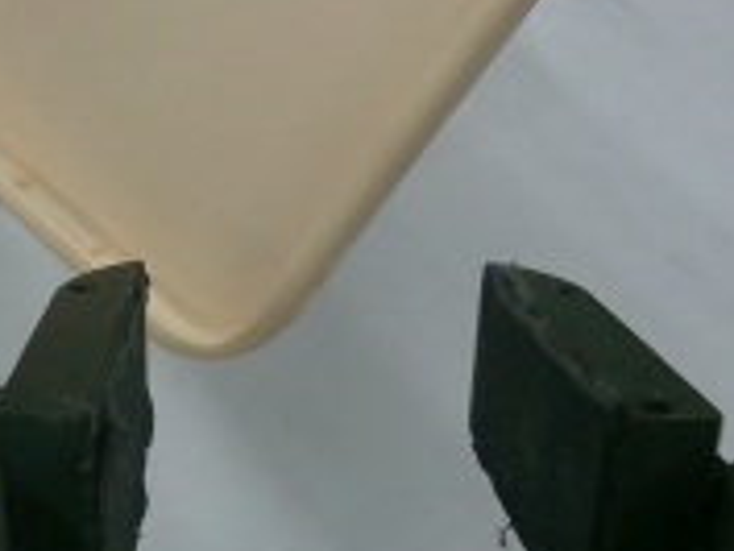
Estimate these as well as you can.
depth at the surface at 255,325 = 12.4cm
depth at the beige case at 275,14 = 12.2cm
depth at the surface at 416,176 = 30.2cm
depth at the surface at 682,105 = 34.2cm
